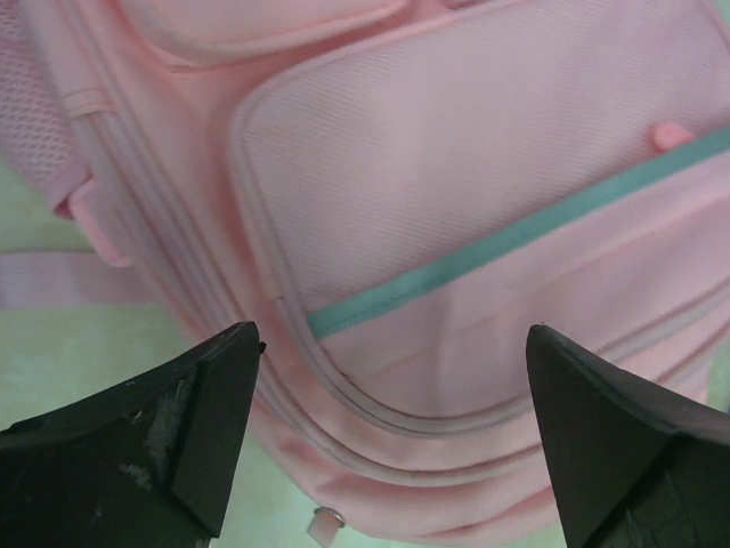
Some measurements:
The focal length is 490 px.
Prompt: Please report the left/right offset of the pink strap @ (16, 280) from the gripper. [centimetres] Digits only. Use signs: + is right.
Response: -17.7

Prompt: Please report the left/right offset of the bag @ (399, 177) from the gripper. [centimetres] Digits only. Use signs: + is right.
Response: +0.4

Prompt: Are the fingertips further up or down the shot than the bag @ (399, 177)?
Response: down

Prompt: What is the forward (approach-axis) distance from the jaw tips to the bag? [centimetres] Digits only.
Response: 7.0

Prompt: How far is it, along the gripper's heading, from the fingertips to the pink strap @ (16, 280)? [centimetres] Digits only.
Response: 6.5

